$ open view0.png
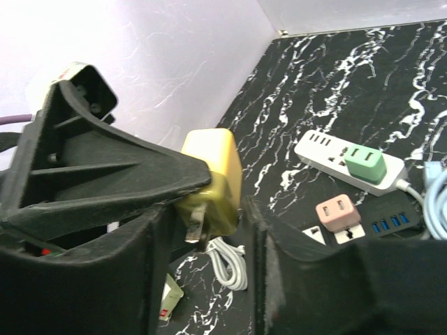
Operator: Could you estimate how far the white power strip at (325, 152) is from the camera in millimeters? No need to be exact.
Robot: 417
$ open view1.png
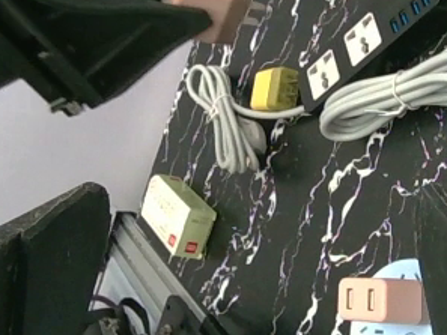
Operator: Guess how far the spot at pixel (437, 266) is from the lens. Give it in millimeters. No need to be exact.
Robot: 126
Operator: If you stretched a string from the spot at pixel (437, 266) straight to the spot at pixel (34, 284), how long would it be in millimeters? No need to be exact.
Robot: 81
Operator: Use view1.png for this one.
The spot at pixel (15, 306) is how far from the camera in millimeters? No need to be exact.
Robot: 102
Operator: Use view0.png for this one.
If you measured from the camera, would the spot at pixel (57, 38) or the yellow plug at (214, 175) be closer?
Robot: yellow plug at (214, 175)
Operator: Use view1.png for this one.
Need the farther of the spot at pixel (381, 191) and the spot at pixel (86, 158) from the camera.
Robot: spot at pixel (86, 158)
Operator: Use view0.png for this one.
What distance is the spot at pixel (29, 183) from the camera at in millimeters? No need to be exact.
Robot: 118
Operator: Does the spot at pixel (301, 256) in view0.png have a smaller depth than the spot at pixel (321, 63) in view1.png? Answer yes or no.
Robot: yes
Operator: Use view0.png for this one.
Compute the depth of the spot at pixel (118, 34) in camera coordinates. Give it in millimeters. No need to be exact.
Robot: 507
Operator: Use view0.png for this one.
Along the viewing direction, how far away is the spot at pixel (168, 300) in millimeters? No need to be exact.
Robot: 460
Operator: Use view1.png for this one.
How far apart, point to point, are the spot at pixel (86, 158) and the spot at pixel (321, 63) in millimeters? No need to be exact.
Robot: 417
